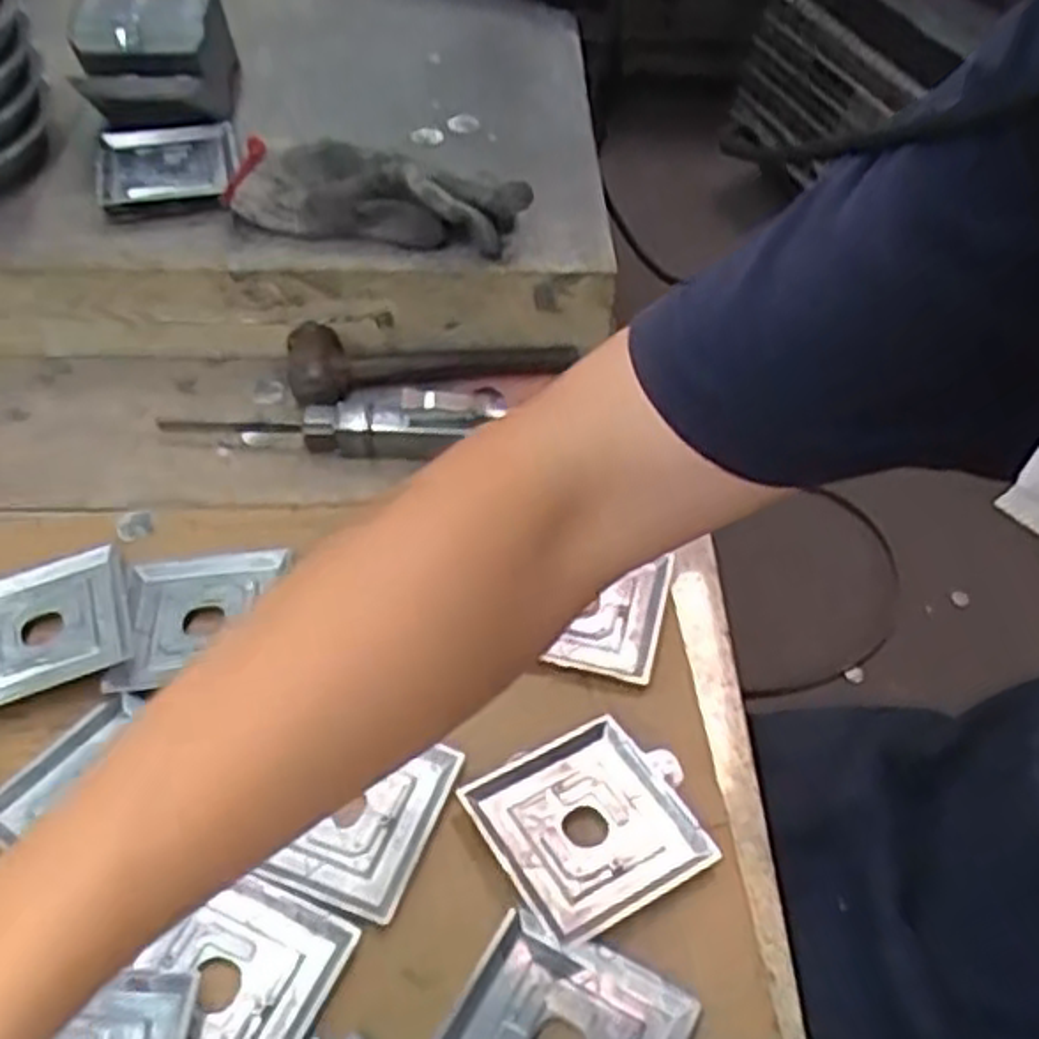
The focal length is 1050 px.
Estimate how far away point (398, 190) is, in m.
0.648
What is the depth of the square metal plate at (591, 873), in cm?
49.3
